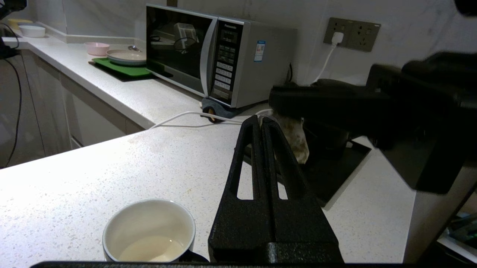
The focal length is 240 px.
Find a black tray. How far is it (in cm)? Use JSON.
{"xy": [335, 182], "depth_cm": 54.2}
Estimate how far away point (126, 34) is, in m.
1.533
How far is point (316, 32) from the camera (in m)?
0.888
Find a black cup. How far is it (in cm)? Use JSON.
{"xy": [148, 230], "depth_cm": 29.9}
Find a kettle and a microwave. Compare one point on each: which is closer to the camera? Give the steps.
Kettle: at (330, 140), depth ~ 63.0 cm
Microwave: at (208, 63), depth ~ 75.5 cm
Depths: 63.0 < 75.5
Closer to the camera: kettle
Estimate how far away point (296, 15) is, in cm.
91.3
